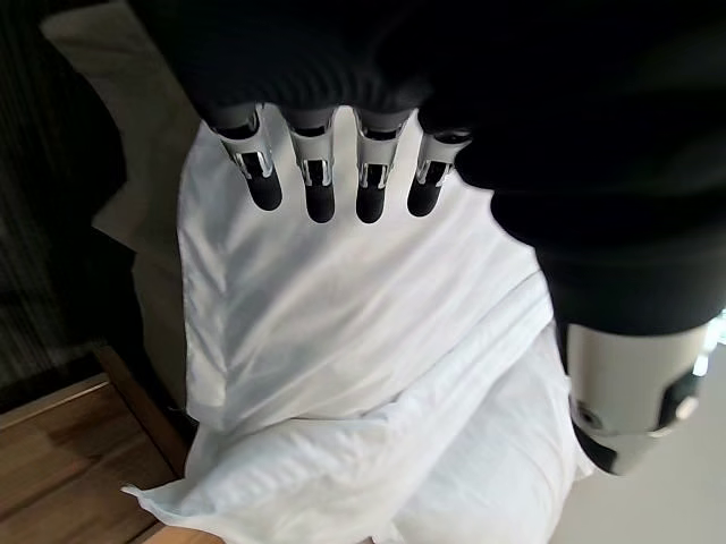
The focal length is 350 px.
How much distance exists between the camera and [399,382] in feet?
1.25

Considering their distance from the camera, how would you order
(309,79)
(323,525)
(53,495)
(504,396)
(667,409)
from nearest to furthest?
(309,79) < (667,409) < (323,525) < (53,495) < (504,396)

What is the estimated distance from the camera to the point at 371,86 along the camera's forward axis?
62 mm

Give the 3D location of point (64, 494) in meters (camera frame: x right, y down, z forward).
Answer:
(-0.407, 0.269, 0.468)

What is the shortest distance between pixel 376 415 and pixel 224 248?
0.22m

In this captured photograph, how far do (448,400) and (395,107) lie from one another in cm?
44.4

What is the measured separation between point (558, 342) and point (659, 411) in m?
0.03

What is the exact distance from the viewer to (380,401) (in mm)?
376

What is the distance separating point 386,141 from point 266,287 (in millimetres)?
169

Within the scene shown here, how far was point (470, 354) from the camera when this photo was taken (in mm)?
483

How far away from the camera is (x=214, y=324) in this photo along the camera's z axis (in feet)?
0.95

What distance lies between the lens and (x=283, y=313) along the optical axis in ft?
0.90

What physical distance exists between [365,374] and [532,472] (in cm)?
49.2

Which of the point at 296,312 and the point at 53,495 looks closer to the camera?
the point at 296,312

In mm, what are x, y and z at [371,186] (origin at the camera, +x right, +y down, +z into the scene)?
(0, -48, 161)

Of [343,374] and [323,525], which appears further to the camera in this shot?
[323,525]

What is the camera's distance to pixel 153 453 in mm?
530

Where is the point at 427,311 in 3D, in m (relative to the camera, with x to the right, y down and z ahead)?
(0.055, 0.018, 0.346)

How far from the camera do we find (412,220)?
0.27 m

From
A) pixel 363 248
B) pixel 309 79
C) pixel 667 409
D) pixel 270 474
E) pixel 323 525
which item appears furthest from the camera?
pixel 323 525

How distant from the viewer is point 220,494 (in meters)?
0.30

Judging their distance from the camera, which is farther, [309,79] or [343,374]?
[343,374]

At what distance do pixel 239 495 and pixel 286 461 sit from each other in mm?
45
